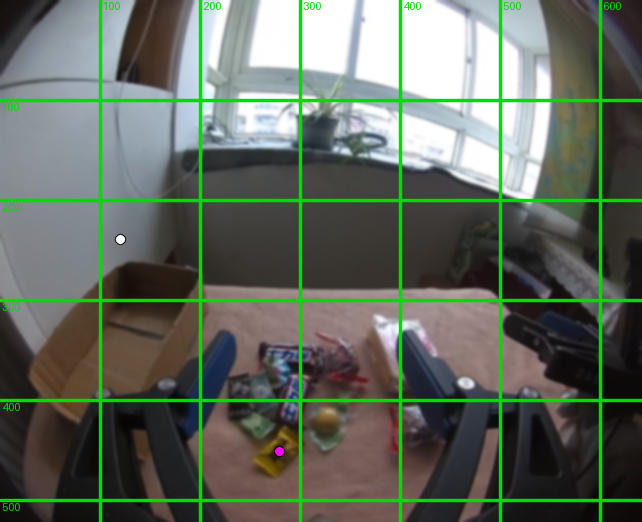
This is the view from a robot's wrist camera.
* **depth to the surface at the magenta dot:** 7.1 inches.
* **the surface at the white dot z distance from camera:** 16.6 inches.
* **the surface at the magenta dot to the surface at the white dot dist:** 20.6 inches.
